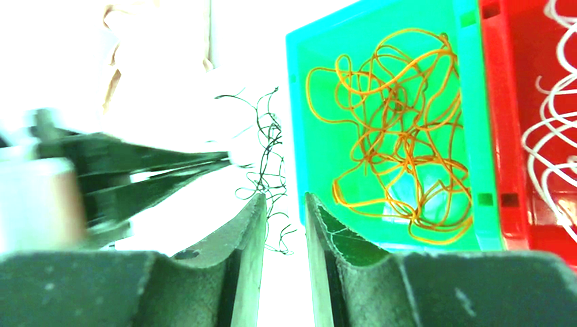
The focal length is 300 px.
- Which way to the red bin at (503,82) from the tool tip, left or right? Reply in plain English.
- To grasp the red bin at (503,82), the jaws have to slide right.
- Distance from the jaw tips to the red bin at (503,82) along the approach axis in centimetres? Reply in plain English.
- The fingertips would draw level with the red bin at (503,82) after a forward move of 3.3 centimetres.
